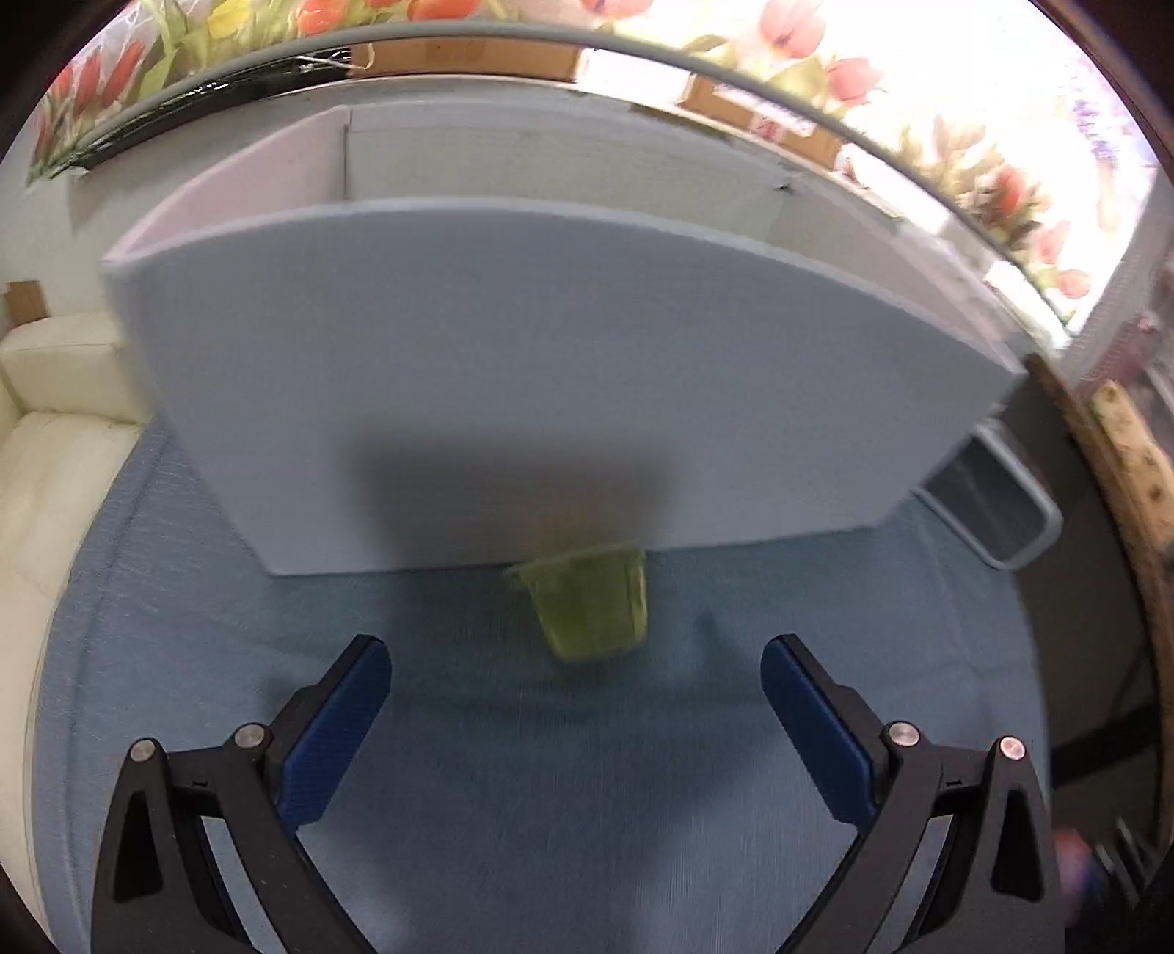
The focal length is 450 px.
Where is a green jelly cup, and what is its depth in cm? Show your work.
Location: (590, 609)
Opposite edges: (574, 552), (595, 660)
Span in the image = √((595 − 574)² + (660 − 552)²) = 110 px
Physical span ≈ 3.6 cm
Depth = focal length × physical span / span in the image = 450 × 3.6 / 110 = 14.7 cm
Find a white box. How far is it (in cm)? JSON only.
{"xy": [557, 367], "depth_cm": 8.1}
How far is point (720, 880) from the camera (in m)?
0.101
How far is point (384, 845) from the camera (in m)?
0.092
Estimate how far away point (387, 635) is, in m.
0.129
